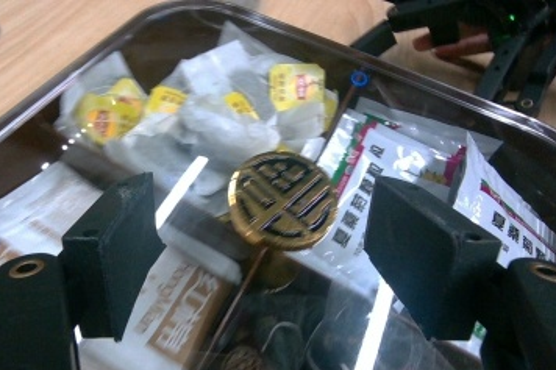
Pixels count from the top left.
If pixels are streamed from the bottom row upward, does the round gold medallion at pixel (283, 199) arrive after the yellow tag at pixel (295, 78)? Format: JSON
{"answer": "no"}
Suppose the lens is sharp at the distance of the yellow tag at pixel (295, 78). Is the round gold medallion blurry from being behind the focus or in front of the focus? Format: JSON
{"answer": "in front of the focus"}
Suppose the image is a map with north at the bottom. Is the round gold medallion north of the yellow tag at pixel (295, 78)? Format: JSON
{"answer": "yes"}
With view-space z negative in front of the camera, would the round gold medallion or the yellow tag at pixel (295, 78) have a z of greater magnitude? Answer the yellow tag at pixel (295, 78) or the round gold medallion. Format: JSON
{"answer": "the yellow tag"}
